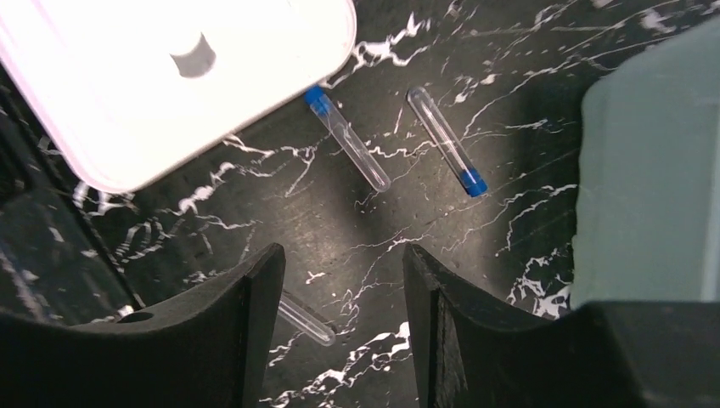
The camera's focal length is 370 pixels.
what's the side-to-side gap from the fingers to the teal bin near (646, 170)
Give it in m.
0.142 m right.

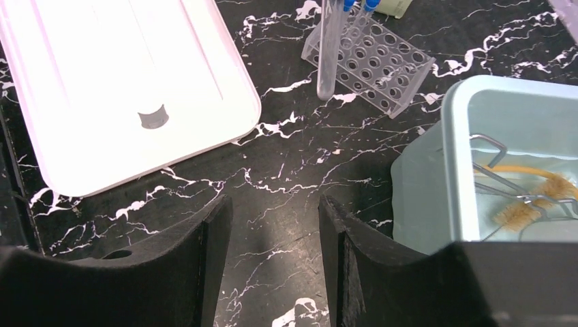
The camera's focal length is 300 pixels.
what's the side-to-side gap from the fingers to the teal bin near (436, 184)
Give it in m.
0.119 m right.

